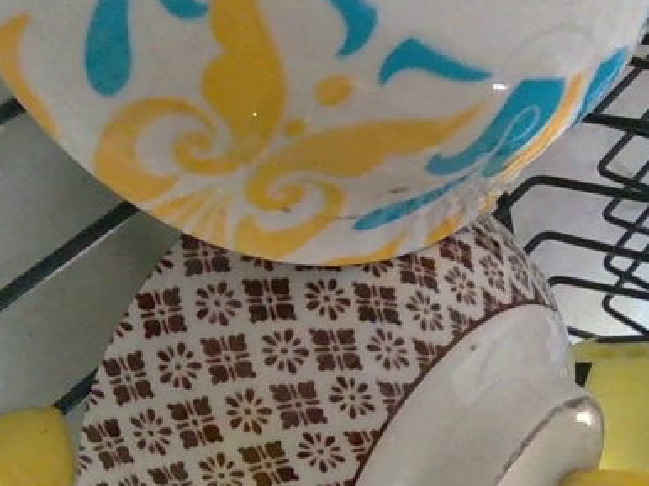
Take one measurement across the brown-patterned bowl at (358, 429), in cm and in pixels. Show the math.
Physical span ≈ 8.5 cm
Edge pixels: (86, 419), (590, 401)
Apparent span = √((590 − 86)² + (419 − 401)²) = 504 px
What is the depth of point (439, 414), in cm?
9.7
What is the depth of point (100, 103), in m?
0.07
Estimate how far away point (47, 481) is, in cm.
8.7
